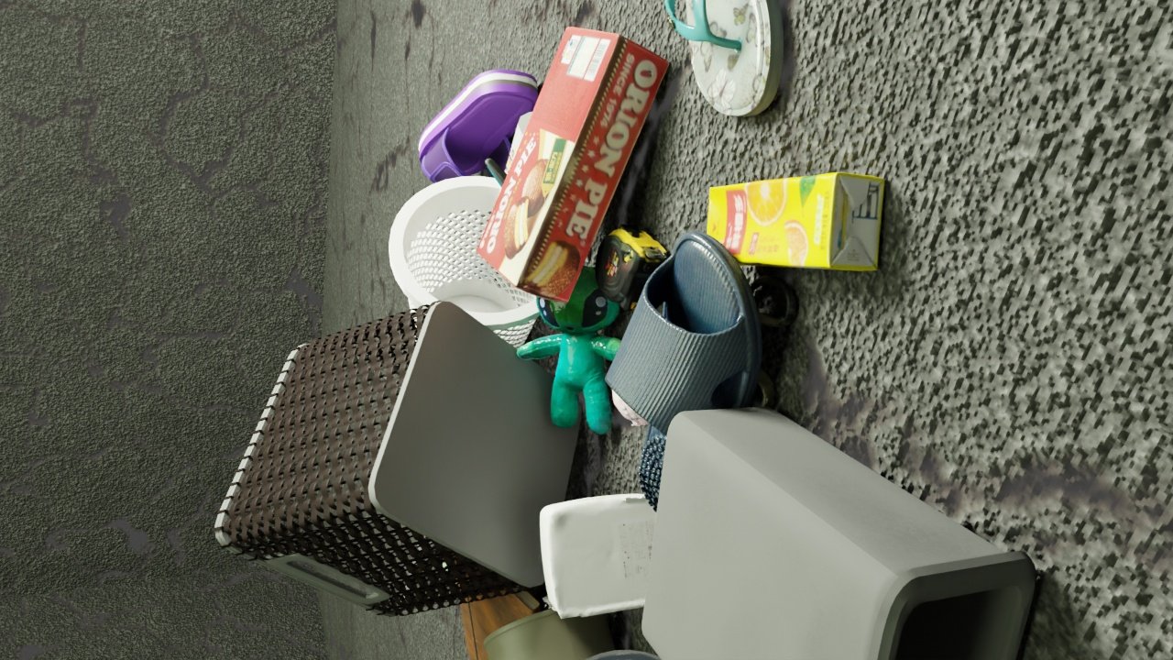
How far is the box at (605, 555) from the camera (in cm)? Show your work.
Edge pixels: (597, 496), (597, 615)
Real size ≈ 11.0 cm
Apparent size = 615 − 496 = 119 px
Focal length ≈ 840 px
Distance = focal length × real size ÷ apparent size = 840 × 11.0 ÷ 119 = 77.6 cm
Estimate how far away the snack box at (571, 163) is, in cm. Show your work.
Edge pixels: (623, 36), (515, 287)
Real size ≈ 25.4 cm
Apparent size = √((623 − 515)² + (287 − 36)²) = 273 px
Distance = focal length × real size ÷ apparent size = 840 × 25.4 ÷ 273 = 78.2 cm
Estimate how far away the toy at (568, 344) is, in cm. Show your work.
Edge pixels: (584, 266), (566, 428)
Real size ≈ 16.1 cm
Apparent size = √((584 − 566)² + (428 − 266)²) = 163 px
Distance = focal length × real size ÷ apparent size = 840 × 16.1 ÷ 163 = 83.0 cm
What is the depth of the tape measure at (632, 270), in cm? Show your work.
Edge pixels: (647, 232), (603, 296)
Real size ≈ 7.0 cm
Apparent size = √((647 − 603)² + (296 − 232)²) = 78 px
Distance = focal length × real size ÷ apparent size = 840 × 7.0 ÷ 78 = 75.4 cm
